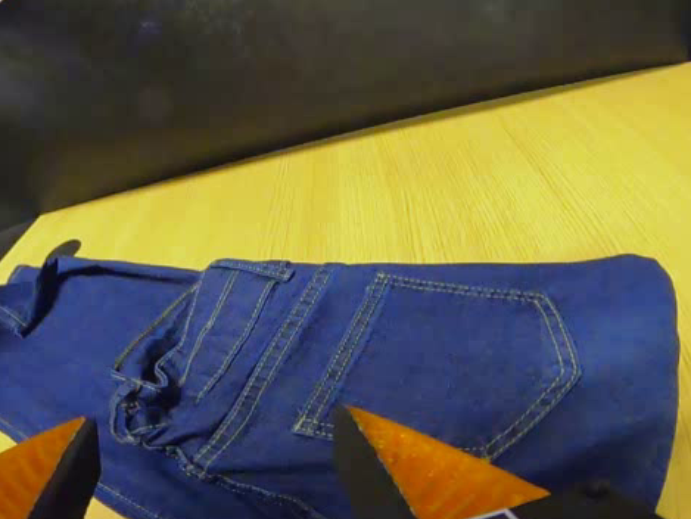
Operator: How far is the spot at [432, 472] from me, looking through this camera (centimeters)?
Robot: 11.2 cm
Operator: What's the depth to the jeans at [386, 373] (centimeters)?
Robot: 24.3 cm
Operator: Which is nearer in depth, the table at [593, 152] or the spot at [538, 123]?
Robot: the table at [593, 152]
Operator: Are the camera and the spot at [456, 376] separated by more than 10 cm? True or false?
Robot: true
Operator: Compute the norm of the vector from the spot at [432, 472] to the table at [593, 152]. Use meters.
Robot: 0.404 m
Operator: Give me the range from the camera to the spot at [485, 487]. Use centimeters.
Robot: 10.2 cm
